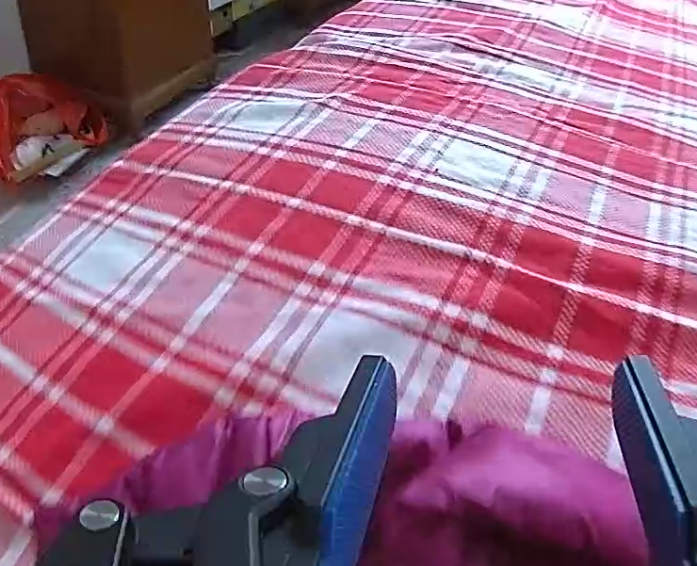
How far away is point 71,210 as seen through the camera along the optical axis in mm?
353

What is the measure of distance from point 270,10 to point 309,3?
0.157 metres

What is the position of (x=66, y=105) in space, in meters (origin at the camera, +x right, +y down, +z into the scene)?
(-0.765, -0.423, 1.343)

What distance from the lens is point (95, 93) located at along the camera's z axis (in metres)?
1.418

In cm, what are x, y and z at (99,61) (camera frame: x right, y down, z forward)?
(-67.8, -53.4, 133.2)

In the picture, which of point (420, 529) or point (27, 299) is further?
point (27, 299)

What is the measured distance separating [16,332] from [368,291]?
195 millimetres

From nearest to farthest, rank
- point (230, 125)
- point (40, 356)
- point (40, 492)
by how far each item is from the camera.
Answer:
point (40, 492)
point (40, 356)
point (230, 125)

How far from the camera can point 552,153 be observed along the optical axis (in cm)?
36.4

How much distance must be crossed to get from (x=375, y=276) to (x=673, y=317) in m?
0.156

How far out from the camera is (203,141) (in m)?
0.388

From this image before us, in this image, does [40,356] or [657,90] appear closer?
[40,356]

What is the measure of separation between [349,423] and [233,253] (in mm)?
223

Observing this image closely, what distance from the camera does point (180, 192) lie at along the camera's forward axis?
1.146 ft

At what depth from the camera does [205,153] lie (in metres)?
0.377

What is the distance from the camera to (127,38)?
1.270m

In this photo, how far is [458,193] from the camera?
335 mm
